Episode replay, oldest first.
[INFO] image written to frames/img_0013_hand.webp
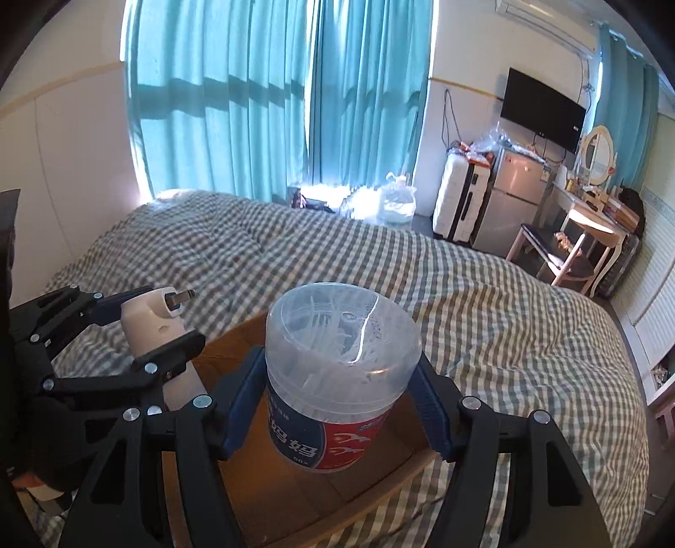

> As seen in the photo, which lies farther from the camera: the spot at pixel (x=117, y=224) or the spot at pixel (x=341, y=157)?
the spot at pixel (x=341, y=157)
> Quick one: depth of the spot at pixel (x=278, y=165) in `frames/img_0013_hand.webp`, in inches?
64.2 inches
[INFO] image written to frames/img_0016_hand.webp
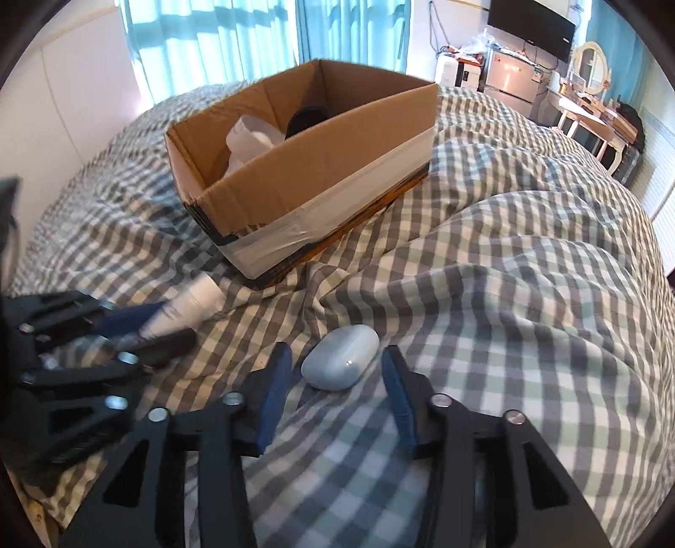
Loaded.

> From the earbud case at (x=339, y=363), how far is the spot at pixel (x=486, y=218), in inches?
6.4 inches
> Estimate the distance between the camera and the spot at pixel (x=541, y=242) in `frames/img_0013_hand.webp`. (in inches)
43.7 inches
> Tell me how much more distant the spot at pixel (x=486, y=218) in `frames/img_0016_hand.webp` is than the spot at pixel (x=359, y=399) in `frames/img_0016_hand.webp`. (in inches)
2.3 inches
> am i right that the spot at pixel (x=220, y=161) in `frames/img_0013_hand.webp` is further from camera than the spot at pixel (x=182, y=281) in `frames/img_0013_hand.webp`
yes
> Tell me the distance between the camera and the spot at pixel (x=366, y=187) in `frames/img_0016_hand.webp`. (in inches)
7.7 inches
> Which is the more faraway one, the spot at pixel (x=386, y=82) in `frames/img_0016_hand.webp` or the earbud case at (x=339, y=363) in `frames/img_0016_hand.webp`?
the spot at pixel (x=386, y=82) in `frames/img_0016_hand.webp`
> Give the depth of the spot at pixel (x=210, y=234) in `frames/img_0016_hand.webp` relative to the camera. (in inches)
5.7 inches
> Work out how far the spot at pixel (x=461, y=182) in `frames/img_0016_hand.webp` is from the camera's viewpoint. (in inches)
9.1 inches
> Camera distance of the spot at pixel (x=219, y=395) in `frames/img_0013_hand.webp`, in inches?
2.9 inches
